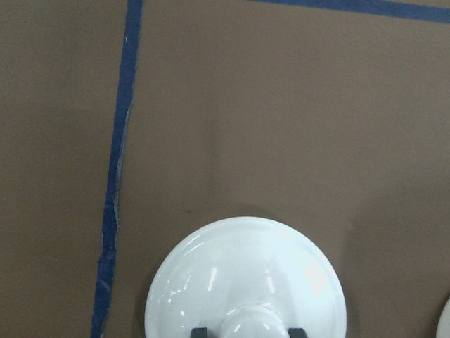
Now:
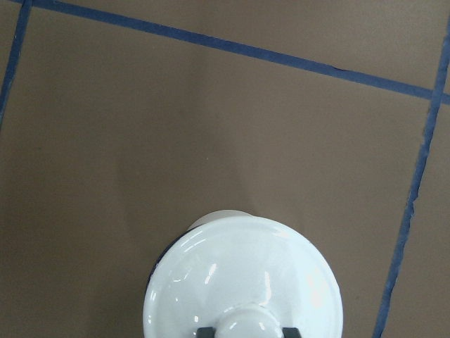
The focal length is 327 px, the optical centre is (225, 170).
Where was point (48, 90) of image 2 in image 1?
[192, 115]
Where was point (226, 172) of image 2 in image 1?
out of view
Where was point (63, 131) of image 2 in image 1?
[226, 177]
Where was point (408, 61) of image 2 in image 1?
out of view
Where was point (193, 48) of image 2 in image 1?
[407, 23]
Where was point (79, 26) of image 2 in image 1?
[227, 10]
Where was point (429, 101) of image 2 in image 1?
out of view
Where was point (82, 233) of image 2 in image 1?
out of view
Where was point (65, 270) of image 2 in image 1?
out of view
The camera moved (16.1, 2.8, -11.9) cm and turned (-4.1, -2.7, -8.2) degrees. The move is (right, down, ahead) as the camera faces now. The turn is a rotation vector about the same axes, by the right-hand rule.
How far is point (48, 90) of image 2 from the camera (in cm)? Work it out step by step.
Same point in image 1: (192, 115)
Lens distortion: small
Without the rotation = (192, 115) rotated by (4.1, 2.7, 8.2) degrees = (217, 88)
Parallax in x = 217 − 48 = 169 px
Pixels from centre = 217 − 225 = -8 px
Depth = (focal length × move right − pixels from centre × move ahead) ÷ parallax = (327 × 16.1 − (-8) × (-11.9)) ÷ 169 = (5264.7 − 95.2) ÷ 169 = 5169.5 ÷ 169 = 30.6 cm
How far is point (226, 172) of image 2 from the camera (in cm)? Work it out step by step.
Same point in image 1: out of view, so can't triangulate
Depth ≈ 30.6 cm
